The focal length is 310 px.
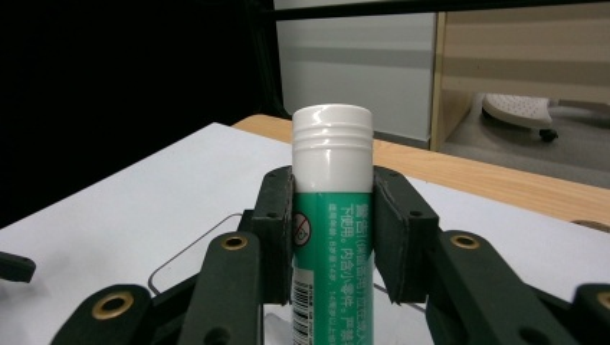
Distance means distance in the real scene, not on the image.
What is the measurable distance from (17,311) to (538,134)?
1.826 metres

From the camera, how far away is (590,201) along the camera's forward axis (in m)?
0.306

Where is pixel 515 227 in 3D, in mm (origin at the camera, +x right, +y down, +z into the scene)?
(184, 47, 269)

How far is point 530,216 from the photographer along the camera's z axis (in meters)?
0.277

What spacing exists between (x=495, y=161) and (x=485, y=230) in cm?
126.9

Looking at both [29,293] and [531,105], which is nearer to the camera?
[29,293]

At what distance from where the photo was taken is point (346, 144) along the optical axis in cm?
9.4

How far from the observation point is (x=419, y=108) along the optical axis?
56.61 inches

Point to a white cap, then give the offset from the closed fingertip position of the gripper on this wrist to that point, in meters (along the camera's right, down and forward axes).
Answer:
[331, 153], offset (-0.001, -0.014, -0.019)

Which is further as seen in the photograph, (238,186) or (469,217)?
(238,186)

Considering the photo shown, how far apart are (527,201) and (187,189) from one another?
394mm

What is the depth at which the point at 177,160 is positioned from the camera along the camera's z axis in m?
0.486

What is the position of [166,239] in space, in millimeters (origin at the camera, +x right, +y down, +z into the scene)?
(-147, 71, 333)

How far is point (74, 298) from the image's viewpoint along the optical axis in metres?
0.283

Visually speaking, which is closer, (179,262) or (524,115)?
(179,262)

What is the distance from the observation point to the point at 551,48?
1036 mm

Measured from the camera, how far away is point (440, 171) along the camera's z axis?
384 millimetres

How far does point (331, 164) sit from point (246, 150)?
0.400 m
